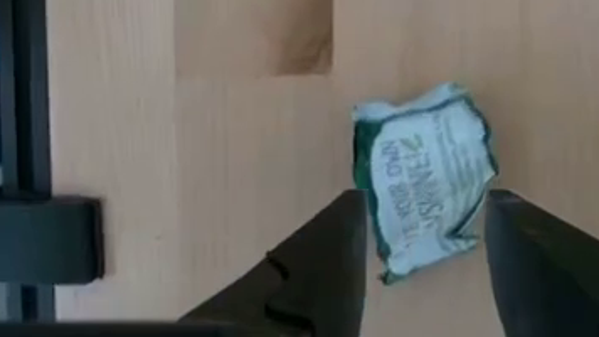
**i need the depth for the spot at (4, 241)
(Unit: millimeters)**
179

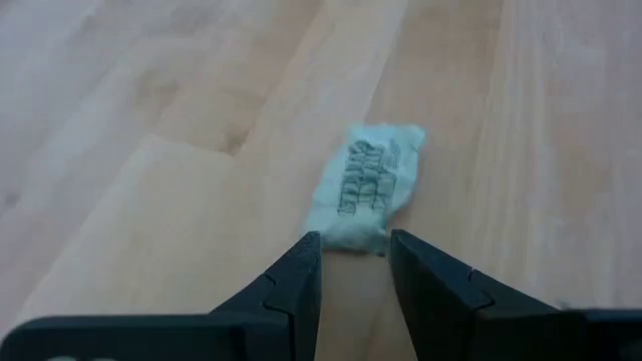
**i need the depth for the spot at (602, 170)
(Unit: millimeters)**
120

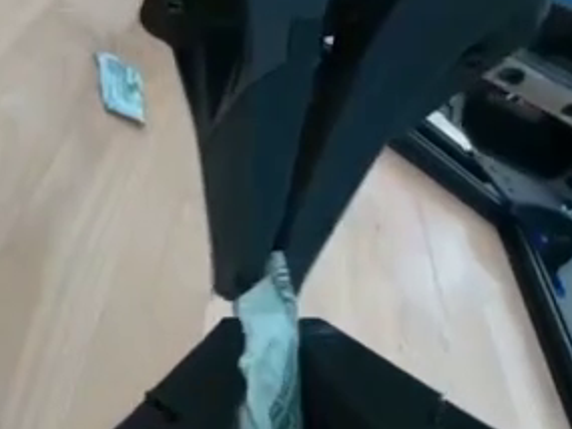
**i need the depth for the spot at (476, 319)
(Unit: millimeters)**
487

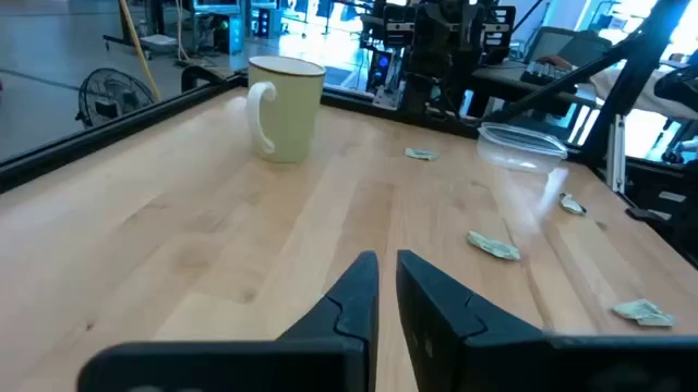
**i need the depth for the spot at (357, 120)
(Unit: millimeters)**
669

